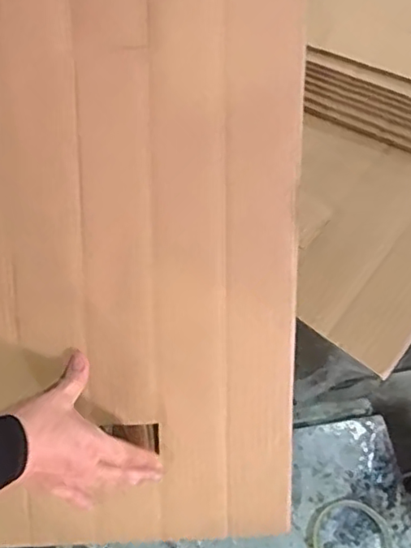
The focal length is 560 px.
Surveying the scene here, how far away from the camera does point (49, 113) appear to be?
524mm

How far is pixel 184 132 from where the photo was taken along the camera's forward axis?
0.533 m

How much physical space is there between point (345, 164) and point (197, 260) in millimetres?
237

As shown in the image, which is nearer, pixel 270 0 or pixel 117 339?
pixel 270 0

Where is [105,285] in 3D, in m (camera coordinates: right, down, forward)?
(-0.101, 0.010, 0.561)

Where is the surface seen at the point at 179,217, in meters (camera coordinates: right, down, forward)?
(-0.027, -0.057, 0.556)

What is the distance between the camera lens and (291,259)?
575 millimetres

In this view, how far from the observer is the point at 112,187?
544 millimetres

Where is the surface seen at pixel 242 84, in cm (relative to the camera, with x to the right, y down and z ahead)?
(3.4, -17.9, 52.0)

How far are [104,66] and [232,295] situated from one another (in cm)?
25.7

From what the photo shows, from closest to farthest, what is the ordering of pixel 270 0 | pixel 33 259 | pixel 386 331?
pixel 270 0 → pixel 33 259 → pixel 386 331

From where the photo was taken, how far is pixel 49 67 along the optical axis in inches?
20.18

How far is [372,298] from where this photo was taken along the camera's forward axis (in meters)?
0.624

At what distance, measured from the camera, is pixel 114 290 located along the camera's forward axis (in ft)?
1.847

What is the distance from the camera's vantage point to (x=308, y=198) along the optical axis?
673mm

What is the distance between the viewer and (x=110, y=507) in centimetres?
61.5

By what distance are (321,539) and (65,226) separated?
1.487ft

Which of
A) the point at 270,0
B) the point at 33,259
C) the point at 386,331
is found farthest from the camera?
the point at 386,331

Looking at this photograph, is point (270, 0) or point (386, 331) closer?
point (270, 0)

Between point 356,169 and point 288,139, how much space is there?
0.166 meters

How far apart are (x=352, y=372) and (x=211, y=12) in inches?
27.38

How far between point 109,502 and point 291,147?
1.354ft

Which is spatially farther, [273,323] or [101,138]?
[273,323]
